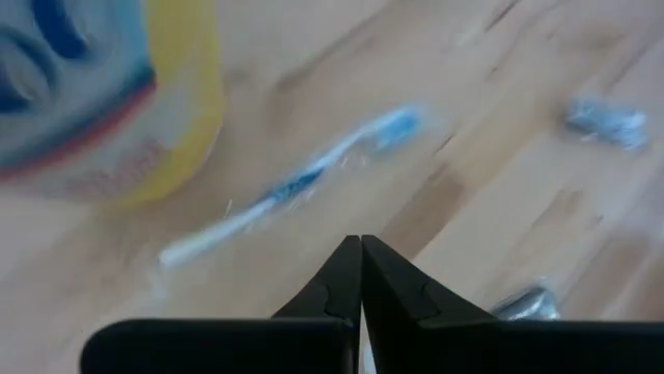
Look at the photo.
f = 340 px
- the point at (535, 308) depth estimate: 22.2 cm
- sensor-to-point at (403, 279) distance: 7.2 cm
- distance the point at (311, 30) to the point at (182, 312): 17.2 cm
- the point at (103, 204) distance to camera: 16.1 cm
- measured distance the point at (535, 308) to the point at (403, 279): 20.0 cm
- d(the point at (53, 327), the point at (103, 204)): 5.9 cm
